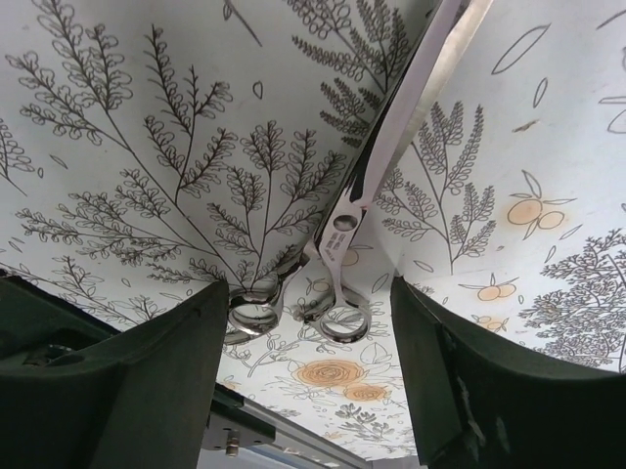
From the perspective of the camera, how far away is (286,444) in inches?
13.56

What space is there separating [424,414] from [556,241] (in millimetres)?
78

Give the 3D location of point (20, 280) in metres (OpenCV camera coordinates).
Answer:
(-0.116, 0.017, 0.150)

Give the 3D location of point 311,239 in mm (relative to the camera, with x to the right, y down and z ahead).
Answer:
(-1, 0, 129)

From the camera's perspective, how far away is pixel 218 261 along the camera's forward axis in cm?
13.9

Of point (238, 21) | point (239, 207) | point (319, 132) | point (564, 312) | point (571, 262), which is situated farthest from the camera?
point (564, 312)

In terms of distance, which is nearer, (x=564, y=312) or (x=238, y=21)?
(x=238, y=21)

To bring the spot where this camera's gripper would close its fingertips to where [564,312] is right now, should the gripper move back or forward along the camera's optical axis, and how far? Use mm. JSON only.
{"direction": "forward", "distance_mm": 21}

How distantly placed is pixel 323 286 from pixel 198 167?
0.070 metres

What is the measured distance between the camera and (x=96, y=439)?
0.203 ft

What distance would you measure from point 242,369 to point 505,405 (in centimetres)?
17.5

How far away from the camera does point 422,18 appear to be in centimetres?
7.8

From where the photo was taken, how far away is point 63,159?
10.4 cm

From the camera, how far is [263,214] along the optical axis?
0.397 feet

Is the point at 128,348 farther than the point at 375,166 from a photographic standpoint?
No

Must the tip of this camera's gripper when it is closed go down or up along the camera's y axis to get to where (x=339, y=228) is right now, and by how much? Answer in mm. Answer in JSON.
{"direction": "up", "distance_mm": 22}

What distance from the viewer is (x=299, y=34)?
8.1 cm

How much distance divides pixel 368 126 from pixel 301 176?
0.93 inches

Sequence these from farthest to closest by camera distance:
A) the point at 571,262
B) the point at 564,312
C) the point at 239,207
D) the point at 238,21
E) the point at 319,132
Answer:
the point at 564,312
the point at 571,262
the point at 239,207
the point at 319,132
the point at 238,21

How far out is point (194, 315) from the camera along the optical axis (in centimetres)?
10.5

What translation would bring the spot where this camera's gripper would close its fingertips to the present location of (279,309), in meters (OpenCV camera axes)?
(-0.013, 0.010, 0.012)

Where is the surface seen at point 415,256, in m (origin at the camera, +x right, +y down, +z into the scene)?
(0.037, 0.006, 0.138)

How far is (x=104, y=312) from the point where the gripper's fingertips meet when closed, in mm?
91

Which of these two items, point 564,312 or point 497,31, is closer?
point 497,31

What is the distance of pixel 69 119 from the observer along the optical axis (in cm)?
9.5

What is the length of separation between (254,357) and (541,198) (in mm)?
150

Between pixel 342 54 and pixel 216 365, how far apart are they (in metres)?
0.101
